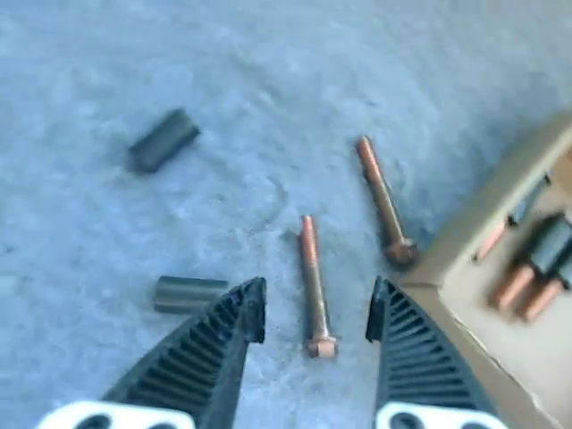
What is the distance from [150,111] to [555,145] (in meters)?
0.210

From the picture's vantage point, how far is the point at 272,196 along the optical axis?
0.738 feet

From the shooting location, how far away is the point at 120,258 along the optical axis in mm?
204

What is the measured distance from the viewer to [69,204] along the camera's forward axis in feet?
0.670

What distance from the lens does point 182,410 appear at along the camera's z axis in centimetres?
7.8

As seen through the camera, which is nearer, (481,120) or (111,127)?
(111,127)

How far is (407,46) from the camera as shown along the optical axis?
25.9 centimetres

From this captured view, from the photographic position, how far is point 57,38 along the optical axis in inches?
8.58

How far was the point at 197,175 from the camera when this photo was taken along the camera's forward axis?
0.219 metres

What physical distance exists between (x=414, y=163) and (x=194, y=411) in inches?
7.97

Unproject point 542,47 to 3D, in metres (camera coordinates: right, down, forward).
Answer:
(0.170, -0.116, 0.279)

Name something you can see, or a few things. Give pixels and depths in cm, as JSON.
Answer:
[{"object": "short black cylindrical sleeve", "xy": [187, 292], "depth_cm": 19.6}, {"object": "grey felt bench", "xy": [267, 71], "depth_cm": 23.8}, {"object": "open brown cardboard box", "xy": [486, 214], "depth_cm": 19.2}, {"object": "copper-coloured bolt", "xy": [313, 278], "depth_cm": 21.5}]

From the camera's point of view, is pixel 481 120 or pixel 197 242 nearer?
pixel 197 242

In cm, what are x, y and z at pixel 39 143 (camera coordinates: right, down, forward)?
(-13.1, -3.6, 20.7)

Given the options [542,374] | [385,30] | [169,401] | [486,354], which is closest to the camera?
[169,401]

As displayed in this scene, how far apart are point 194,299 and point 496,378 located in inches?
5.87

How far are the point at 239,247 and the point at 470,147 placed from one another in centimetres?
15.6

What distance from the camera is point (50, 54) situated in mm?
216
